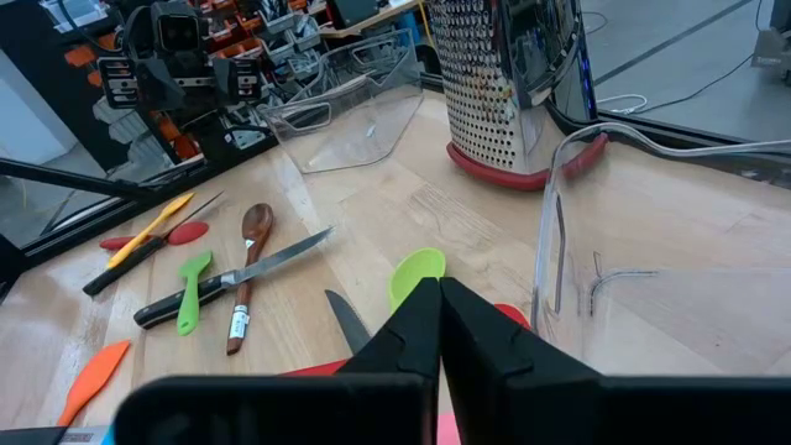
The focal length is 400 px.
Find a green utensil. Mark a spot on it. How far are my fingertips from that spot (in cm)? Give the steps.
Where the fingertips would meet: pixel (435, 293), depth ≈ 10.9 cm
Green utensil: pixel (422, 266), depth ≈ 32.8 cm
Forward = object depth - fingertip depth = 32.8 - 10.9 = 21.9 cm
Right of the fingertips ≈ 1.0 cm
Down from the fingertips ≈ 1.5 cm
Distance = √(forward² + right² + down²) = √(21.9² + 1.0² + 1.5²) = 22.0 cm
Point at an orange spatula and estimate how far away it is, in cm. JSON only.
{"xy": [92, 378], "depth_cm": 36.1}
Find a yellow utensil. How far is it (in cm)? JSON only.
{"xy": [182, 199], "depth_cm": 65.2}
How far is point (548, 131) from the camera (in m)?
0.348
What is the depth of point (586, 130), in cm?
36.6
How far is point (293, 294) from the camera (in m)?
0.371
